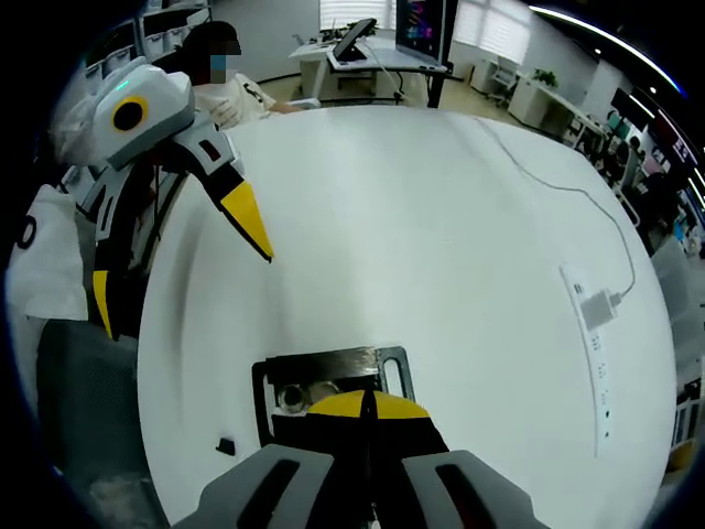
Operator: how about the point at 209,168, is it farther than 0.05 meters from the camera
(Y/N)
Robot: Y
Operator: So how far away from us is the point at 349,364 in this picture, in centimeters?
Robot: 15 centimeters
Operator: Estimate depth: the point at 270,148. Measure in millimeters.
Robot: 333 millimeters
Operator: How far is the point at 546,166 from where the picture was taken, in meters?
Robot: 0.36 meters
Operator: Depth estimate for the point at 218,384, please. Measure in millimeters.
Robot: 174 millimeters
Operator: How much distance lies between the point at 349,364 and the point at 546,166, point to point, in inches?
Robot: 23 inches
